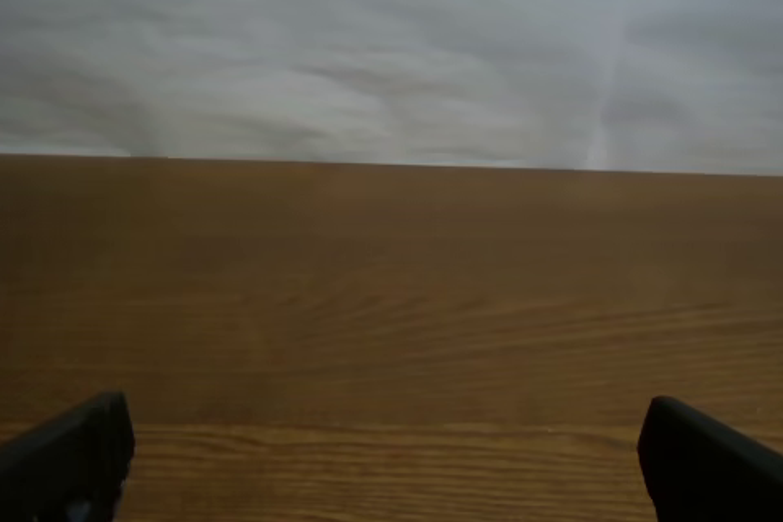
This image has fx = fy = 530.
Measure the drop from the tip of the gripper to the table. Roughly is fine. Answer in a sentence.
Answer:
The drop is 7 inches.
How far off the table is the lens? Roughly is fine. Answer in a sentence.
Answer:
It's 10 inches up.
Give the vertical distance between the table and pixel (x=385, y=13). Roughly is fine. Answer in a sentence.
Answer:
Its height is 7 inches.
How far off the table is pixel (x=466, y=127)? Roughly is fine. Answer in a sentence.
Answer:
It's 2 inches up.
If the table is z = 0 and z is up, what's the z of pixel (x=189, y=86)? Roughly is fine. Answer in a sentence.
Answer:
It's 4 inches up.
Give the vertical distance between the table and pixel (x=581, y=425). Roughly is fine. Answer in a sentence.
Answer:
It's 0 inches up.
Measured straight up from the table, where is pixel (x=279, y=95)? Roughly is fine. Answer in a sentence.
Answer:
It's 3 inches up.
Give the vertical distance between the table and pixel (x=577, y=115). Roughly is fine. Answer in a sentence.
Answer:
It's 3 inches up.
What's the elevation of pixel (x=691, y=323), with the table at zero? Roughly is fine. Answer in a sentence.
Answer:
It's 0 inches up.
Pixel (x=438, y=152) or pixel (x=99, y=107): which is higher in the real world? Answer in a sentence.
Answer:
It's pixel (x=99, y=107).
